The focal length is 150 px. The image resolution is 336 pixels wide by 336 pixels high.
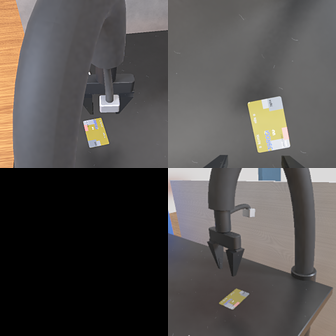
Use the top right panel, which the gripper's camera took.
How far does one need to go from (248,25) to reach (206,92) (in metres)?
0.123

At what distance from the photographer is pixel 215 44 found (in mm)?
228

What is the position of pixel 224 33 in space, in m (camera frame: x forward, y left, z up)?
(0.225, 0.042, 0.077)

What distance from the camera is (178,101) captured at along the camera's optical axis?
0.241 m

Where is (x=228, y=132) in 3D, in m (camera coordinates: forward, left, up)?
(0.243, 0.038, -0.078)

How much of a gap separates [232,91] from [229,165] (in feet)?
0.416

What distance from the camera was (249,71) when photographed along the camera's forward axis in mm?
231

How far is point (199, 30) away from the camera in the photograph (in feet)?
0.743

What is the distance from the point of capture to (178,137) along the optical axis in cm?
24.8

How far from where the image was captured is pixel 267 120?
23.8 centimetres

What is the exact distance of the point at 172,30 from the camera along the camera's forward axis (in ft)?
0.747

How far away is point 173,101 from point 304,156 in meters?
0.230

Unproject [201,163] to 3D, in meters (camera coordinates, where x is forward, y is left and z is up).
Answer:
(0.252, 0.084, -0.132)

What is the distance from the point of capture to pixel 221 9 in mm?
222

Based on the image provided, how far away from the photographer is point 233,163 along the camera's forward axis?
250 millimetres

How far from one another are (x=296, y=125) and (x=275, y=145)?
48 mm
